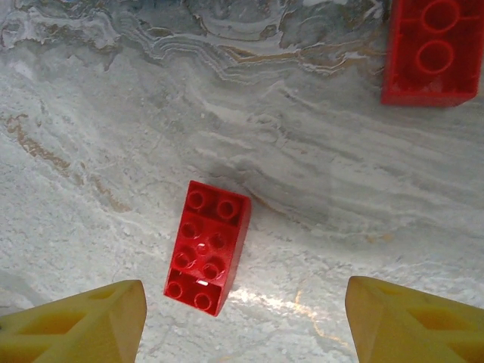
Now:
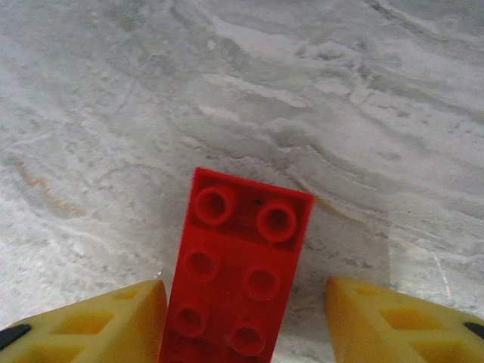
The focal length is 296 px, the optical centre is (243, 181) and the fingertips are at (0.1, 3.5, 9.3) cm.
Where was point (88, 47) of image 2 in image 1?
[138, 116]
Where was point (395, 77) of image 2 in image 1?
[299, 132]
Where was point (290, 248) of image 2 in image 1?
[235, 224]
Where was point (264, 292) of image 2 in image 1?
[222, 247]
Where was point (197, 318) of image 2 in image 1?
[186, 261]
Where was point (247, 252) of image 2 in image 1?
[213, 225]
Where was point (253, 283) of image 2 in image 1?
[215, 242]
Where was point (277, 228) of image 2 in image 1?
[227, 212]
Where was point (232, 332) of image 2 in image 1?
[203, 269]
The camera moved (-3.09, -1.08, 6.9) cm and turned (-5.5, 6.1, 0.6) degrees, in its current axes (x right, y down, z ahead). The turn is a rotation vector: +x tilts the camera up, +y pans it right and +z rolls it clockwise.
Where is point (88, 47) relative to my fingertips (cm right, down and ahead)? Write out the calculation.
In image 1: (138, 116)
Lens distortion: small
With the camera's turn undone = (138, 116) rotated by (5.5, -6.1, -0.6) degrees = (97, 83)
Parallax in y = 83 - 47 = 36 px
Pixels from centre = 83 - 181 = -98 px
Depth = (focal length * move down - pixels from centre * move ahead) / parallax = (296 * (-1.08) - (-98) * 6.9) / 36 = (-319.68 - (-676.2)) / 36 = 356.52 / 36 = 9.9 cm
Right of the camera = (x - centre x) * depth / focal length = (88 - 243) * 9.9 / 296 = -5.2 cm
Down from the camera = (y - centre y) * depth / focal length = (47 - 181) * 9.9 / 296 = -4.5 cm
From the fingertips = (right, down, depth) - fingertips = (-5.2, -4.5, 9.9) - (0.1, 3.5, 9.3) = (-5.3, -8.0, 0.6) cm
Would closing now pinch that exact spot? no
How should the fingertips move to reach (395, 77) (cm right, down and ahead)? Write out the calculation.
In image 1: (299, 132)
Lens distortion: small
With the camera's turn undone = (299, 132) rotated by (5.5, -6.1, -0.6) degrees = (267, 103)
Parallax in x = 267 - 395 = -128 px
Pixels from centre = 267 - 243 = 24 px
Depth = (focal length * move right - pixels from centre * move ahead) / parallax = (296 * (-3.09) - 24 * 6.9) / (-128) = (-914.64 - 165.6) / (-128) = -1080.24 / (-128) = 8.4 cm
Right of the camera = (x - centre x) * depth / focal length = (395 - 243) * 8.4 / 296 = 4.3 cm
Down from the camera = (y - centre y) * depth / focal length = (77 - 181) * 8.4 / 296 = -3.0 cm
From the fingertips = (right, down, depth) - fingertips = (4.3, -3.0, 8.4) - (0.1, 3.5, 9.3) = (4.2, -6.5, -0.9) cm
Would closing now pinch that exact spot? no
